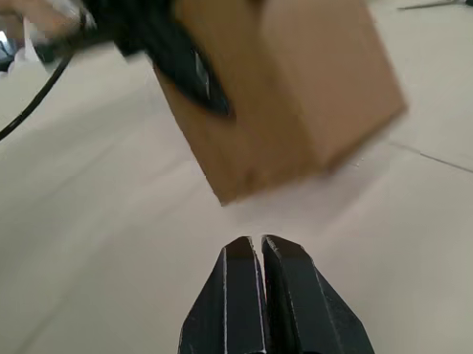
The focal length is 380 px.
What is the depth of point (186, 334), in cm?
6.6
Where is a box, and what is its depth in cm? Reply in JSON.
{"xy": [299, 59], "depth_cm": 15.7}
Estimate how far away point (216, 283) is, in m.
0.074
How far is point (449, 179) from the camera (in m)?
0.257
